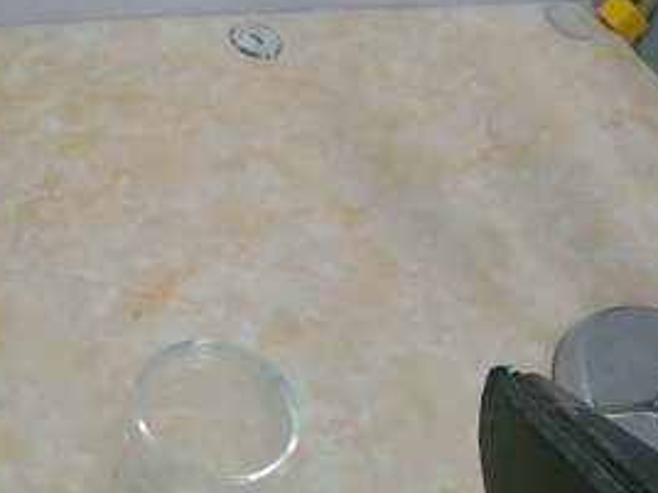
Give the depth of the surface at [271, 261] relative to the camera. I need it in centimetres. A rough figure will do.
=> 66 centimetres
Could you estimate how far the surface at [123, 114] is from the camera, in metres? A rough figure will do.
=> 0.71 metres
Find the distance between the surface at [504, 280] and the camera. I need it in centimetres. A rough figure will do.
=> 72 centimetres
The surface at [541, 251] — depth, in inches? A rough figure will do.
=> 30 inches
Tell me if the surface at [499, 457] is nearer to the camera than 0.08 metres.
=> No
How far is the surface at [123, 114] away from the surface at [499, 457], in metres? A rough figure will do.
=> 0.60 metres
